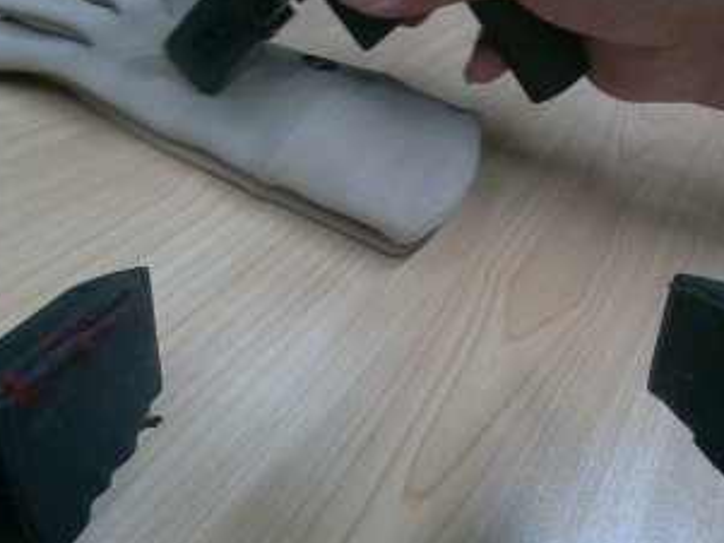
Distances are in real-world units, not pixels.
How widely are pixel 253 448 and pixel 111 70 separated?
17.1cm

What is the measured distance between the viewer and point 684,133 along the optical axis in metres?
0.259

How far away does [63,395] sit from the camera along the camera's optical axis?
6.2cm

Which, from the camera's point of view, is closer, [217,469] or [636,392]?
[217,469]

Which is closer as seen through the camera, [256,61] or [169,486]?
[169,486]

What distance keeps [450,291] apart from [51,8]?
8.14 inches

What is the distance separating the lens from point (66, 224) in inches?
6.85

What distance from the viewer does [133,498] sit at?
11.4 centimetres

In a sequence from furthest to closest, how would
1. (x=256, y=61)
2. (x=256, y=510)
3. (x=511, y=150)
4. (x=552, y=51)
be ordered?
(x=511, y=150), (x=256, y=61), (x=552, y=51), (x=256, y=510)

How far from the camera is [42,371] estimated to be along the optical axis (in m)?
0.059

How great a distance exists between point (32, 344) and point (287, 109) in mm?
151

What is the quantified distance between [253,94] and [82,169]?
7.1 centimetres

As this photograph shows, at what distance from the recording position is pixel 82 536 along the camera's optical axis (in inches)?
4.20

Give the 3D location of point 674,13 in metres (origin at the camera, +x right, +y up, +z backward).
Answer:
(0.089, 0.073, -0.148)

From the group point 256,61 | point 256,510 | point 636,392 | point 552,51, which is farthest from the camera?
point 256,61

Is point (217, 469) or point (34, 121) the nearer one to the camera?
point (217, 469)

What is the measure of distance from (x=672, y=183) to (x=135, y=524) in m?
0.234

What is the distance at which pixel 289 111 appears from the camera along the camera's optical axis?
7.63 inches

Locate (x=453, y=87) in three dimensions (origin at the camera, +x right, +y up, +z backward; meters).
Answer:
(0.048, 0.096, -0.272)

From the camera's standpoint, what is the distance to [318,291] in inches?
6.40

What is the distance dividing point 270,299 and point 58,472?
0.099 metres

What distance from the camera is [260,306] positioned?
15.6 centimetres

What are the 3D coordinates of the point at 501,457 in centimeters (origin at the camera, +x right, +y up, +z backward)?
(3.4, -4.6, -12.9)
